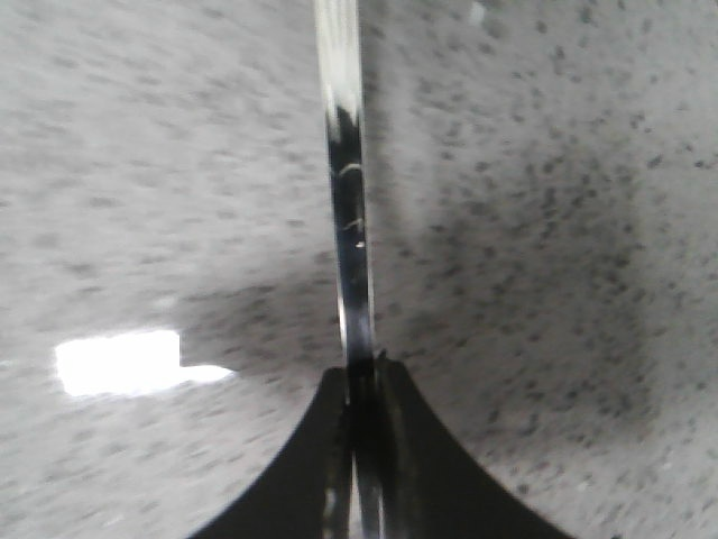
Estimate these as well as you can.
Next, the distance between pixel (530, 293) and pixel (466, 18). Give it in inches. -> 2.5 inches
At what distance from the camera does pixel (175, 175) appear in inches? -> 5.1 inches
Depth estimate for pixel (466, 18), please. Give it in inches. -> 4.8 inches
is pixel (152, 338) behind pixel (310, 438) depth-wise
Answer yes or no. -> Yes
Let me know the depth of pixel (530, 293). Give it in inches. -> 5.2 inches
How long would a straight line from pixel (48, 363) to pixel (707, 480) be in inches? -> 6.5 inches
